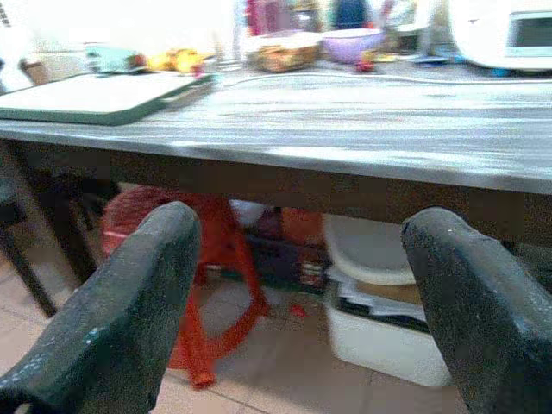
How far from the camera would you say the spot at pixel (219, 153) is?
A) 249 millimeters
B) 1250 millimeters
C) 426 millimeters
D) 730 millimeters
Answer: C) 426 millimeters
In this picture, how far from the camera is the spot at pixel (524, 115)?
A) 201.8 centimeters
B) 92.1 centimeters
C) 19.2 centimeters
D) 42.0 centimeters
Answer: D) 42.0 centimeters
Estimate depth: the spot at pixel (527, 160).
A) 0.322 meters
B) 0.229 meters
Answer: A) 0.322 meters
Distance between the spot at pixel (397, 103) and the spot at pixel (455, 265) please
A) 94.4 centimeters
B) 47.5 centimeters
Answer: B) 47.5 centimeters
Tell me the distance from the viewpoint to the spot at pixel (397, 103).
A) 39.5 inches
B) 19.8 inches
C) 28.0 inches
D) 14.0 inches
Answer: B) 19.8 inches
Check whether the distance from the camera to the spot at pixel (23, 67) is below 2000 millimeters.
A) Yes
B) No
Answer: A) Yes
